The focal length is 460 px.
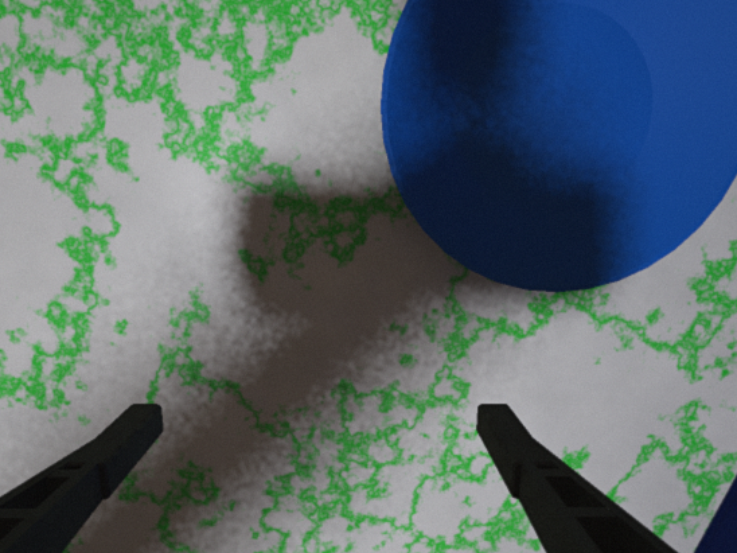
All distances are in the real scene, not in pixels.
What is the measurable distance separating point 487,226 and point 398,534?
0.205 m

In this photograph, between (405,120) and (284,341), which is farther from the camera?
(284,341)

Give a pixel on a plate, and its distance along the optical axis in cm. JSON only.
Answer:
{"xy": [569, 115], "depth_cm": 25.3}

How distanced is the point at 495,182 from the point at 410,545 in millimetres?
236

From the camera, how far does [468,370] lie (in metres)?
0.279

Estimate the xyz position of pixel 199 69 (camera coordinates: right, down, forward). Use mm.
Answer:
(-90, -109, 245)

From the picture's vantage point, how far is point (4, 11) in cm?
23.6

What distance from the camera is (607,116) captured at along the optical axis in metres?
0.254

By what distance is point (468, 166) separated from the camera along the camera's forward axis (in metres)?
0.255

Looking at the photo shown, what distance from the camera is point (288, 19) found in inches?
9.56

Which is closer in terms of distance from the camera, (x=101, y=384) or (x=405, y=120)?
(x=405, y=120)

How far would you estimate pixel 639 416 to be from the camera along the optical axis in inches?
11.36

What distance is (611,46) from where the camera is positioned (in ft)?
0.814

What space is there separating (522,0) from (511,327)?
6.85 inches

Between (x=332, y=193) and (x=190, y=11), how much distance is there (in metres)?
0.117

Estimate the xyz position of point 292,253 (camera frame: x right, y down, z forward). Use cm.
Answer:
(-4.4, -1.3, 26.3)

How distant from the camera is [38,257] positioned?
0.257 m

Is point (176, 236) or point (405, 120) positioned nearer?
point (405, 120)
